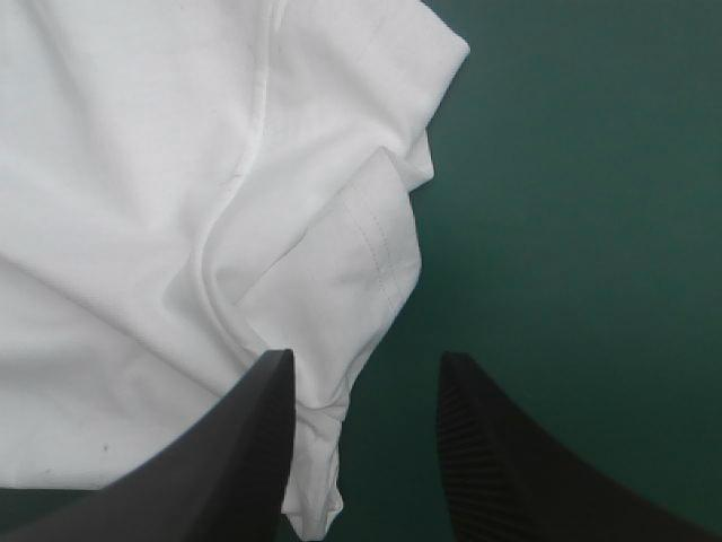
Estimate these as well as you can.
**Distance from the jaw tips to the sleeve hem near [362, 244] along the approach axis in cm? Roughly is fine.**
Approximately 9 cm.

